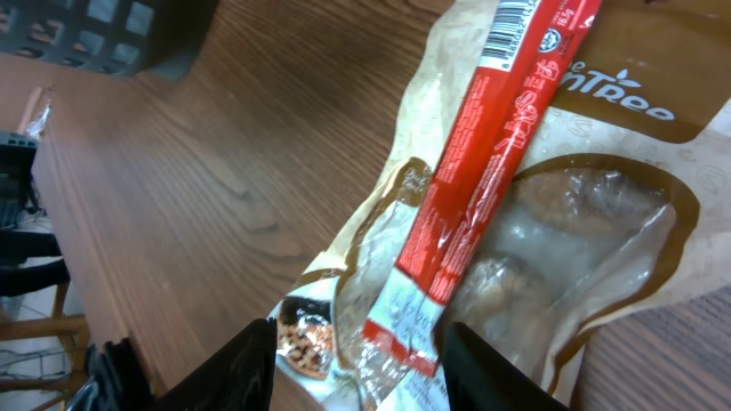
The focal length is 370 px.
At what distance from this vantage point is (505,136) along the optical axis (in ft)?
0.411

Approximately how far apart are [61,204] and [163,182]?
0.267 metres

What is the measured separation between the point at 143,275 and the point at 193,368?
4.33 inches

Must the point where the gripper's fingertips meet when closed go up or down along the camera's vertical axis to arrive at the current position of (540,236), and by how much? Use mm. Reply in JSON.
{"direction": "up", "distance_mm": 24}

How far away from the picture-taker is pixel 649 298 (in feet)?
0.382

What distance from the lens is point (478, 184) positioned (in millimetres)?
130

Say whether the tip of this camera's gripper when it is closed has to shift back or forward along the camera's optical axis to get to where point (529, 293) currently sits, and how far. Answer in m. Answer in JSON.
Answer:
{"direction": "forward", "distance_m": 0.031}

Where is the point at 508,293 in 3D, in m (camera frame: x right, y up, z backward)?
(0.051, -0.031, -0.128)

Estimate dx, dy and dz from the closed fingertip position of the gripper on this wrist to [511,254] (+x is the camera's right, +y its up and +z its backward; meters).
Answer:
(0.052, 0.017, -0.033)

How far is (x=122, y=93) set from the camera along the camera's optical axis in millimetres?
399

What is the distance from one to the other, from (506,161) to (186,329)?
0.276 meters

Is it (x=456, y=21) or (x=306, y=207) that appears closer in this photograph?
(x=456, y=21)

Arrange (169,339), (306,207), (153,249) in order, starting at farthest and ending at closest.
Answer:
(153,249), (169,339), (306,207)

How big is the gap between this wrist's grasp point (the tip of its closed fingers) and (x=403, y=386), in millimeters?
64

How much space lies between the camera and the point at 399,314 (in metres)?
0.145

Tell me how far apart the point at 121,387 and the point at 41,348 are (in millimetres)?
3025

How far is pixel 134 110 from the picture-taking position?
37.9 centimetres

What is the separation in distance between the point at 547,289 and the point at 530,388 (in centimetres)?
7.2

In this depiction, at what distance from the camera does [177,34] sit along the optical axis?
0.292m

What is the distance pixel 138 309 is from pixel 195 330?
95mm

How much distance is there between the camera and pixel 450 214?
0.442ft

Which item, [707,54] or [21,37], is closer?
[707,54]

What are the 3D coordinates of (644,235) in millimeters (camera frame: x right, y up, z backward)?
(82, -9, -107)

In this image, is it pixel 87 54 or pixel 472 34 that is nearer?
pixel 472 34

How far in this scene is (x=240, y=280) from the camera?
0.849ft

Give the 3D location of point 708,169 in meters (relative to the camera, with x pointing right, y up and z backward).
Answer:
(0.094, 0.009, -0.100)

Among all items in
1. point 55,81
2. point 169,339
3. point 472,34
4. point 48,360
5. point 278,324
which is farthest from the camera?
point 48,360
